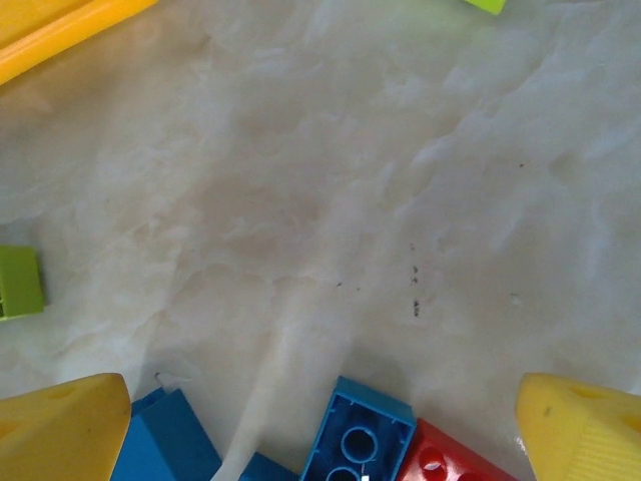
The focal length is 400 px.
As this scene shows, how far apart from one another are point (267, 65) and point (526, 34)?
0.112 m

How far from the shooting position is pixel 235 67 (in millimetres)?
180

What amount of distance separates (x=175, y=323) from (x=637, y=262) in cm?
19.5

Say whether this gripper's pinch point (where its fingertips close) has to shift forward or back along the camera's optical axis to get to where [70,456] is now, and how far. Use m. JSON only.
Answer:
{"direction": "back", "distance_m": 0.020}

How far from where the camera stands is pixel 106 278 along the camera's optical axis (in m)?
0.183

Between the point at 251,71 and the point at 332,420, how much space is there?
15.3 cm

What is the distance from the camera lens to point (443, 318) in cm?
16.3

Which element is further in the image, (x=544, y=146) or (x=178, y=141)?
(x=178, y=141)

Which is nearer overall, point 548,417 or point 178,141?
point 548,417

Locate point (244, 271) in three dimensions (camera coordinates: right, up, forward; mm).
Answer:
(-34, -12, 175)

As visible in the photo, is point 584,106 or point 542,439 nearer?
point 542,439

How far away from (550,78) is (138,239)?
0.193 metres

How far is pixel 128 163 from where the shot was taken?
0.184 metres

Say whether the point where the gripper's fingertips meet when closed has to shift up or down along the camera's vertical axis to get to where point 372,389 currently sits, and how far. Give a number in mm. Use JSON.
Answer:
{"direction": "down", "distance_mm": 24}

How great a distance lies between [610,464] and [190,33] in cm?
21.1

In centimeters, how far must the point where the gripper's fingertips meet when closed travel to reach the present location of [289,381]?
8.1

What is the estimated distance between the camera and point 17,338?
0.187 meters

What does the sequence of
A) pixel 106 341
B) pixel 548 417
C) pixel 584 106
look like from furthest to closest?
pixel 106 341
pixel 584 106
pixel 548 417

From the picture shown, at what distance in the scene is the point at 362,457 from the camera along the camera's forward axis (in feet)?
0.467

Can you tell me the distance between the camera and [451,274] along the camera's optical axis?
16.4 centimetres

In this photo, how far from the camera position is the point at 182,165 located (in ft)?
0.594

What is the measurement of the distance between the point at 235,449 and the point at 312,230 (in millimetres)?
101

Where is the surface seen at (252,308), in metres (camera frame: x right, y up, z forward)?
(-0.030, -0.028, 0.173)

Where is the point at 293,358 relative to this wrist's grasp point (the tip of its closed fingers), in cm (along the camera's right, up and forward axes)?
(-1.2, -1.4, 7.7)

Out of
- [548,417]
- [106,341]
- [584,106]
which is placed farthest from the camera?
[106,341]

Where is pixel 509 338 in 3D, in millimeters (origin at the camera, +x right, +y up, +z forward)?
(77, -38, 159)

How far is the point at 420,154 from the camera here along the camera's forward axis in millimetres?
168
